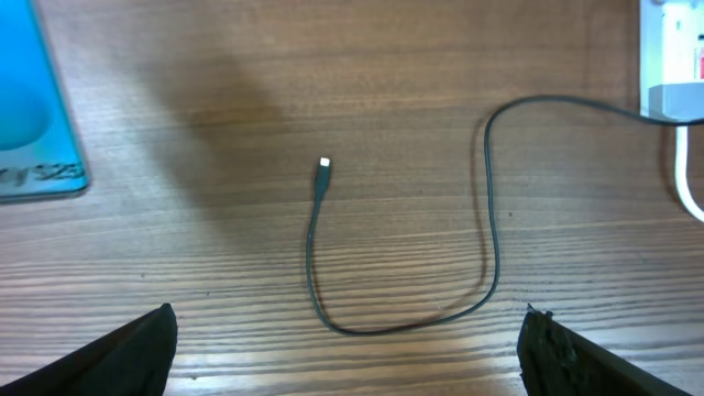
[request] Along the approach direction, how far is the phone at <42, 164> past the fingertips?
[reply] around 0.099 meters
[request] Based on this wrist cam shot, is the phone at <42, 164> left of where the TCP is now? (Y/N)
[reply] Y
